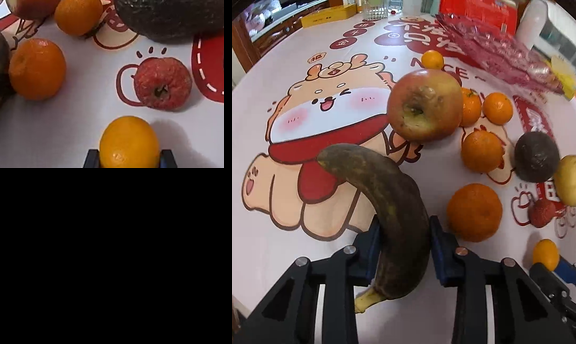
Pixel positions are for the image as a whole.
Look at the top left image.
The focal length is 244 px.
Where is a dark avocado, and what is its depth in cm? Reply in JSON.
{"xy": [170, 1], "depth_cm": 14.1}
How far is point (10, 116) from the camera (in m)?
0.184
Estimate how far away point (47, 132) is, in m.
0.167
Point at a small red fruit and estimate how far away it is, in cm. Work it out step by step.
Location: (162, 82)
Endpoints: (133, 84), (192, 84)
Apparent size = 192 - 133 = 59 px
True size ≈ 3.3 cm
Distance from the camera = focal length * true size / apparent size = 244 * 3.3 / 59 = 13.6 cm
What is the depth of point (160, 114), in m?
0.151
